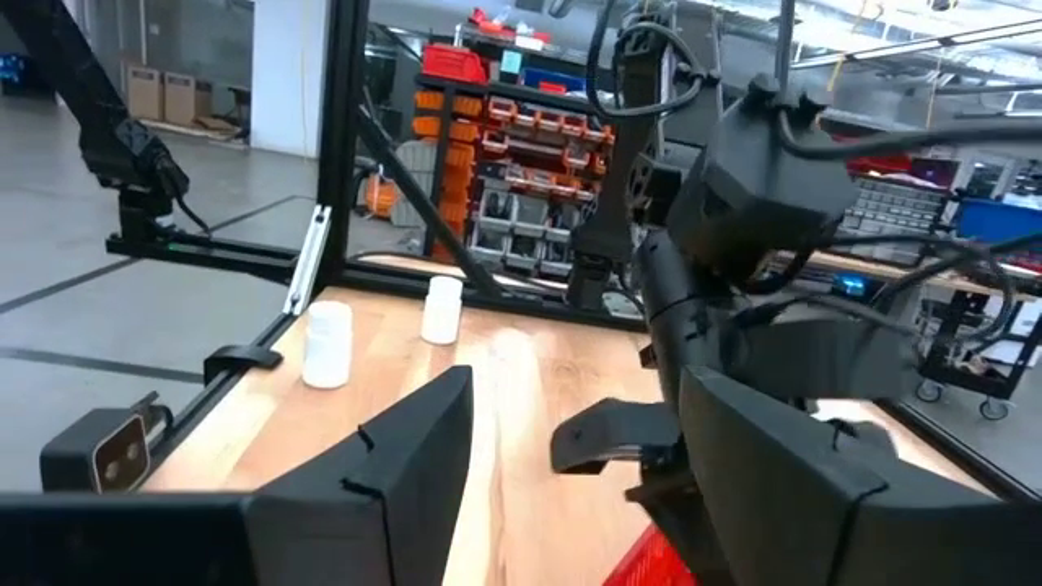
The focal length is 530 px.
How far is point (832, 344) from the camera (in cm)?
21.1
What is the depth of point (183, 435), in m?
0.38
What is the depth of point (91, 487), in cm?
28.4
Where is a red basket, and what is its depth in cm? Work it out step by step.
Location: (450, 62)
Edge pixels: (424, 57), (483, 69)
Apparent size = sqrt((483 - 424)^2 + (69 - 57)^2) = 60 px
True size ≈ 27.8 cm
Depth = focal length * true size / apparent size = 530 * 27.8 / 60 = 245.6 cm
